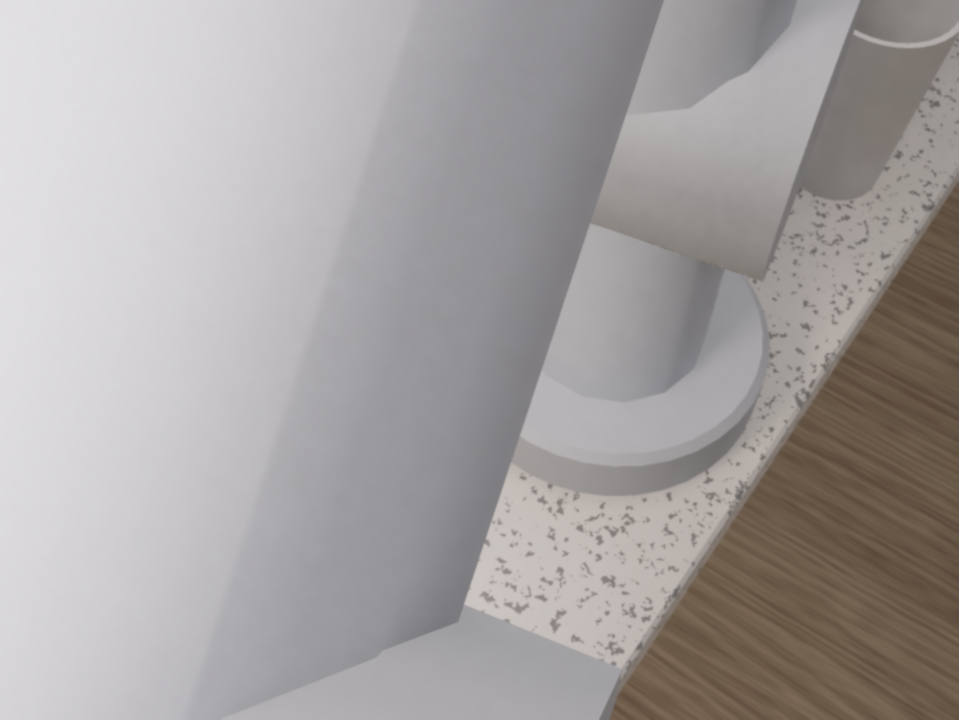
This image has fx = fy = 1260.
> Which is farther away in this picture, the spot at (458, 78) or the spot at (915, 69)?
a. the spot at (915, 69)
b. the spot at (458, 78)
a
> Which is farther away in this picture, the spot at (95, 434) or the spot at (618, 249)?
a. the spot at (95, 434)
b. the spot at (618, 249)
b
> Which is farther away in this picture, the spot at (582, 291) or the spot at (355, 195)?
a. the spot at (355, 195)
b. the spot at (582, 291)
b
> How far away from the viewer does the spot at (531, 682) sit?
a. 5 cm
b. 8 cm
c. 13 cm
c
> How far apart, point to point, are the spot at (618, 249) and the spot at (582, 291)?
a. 2 cm
b. 1 cm
c. 6 cm
d. 3 cm
d
> Please give distance of the spot at (531, 682) from the spot at (355, 195).
a. 5 cm
b. 2 cm
c. 1 cm
d. 3 cm
a
